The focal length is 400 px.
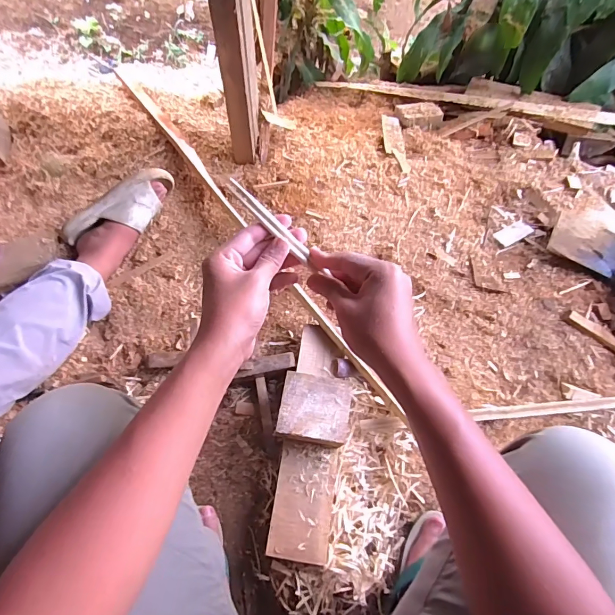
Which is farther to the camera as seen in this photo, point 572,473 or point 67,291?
point 67,291

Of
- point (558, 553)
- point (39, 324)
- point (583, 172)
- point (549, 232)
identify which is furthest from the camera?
point (583, 172)

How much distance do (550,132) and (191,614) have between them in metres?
1.450

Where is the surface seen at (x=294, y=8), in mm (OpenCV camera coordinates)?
(-39, -939, 1260)

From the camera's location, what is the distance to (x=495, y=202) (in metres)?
1.055

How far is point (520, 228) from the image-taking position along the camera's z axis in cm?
101.5

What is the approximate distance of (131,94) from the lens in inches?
47.05

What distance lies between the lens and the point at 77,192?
1.105 m

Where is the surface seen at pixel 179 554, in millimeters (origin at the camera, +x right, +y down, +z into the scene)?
(-119, 229, 372)

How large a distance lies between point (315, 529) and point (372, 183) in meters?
0.815

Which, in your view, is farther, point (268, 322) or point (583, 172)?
point (583, 172)

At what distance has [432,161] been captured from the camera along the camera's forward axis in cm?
110.7

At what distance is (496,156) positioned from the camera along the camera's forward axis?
114.0 cm

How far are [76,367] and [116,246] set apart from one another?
0.956 ft

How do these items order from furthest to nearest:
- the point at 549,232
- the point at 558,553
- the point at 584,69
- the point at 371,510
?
the point at 584,69 > the point at 549,232 > the point at 371,510 > the point at 558,553

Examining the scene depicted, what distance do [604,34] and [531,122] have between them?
0.325 metres

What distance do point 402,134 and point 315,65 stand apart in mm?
472

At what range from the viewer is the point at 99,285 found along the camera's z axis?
86.7 cm

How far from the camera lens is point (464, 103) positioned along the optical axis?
1229 millimetres

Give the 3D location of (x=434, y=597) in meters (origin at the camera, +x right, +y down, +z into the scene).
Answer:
(0.122, 0.278, 0.385)

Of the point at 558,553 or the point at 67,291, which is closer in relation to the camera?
the point at 558,553

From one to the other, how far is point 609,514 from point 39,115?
1.471m

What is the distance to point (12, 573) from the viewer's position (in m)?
0.273
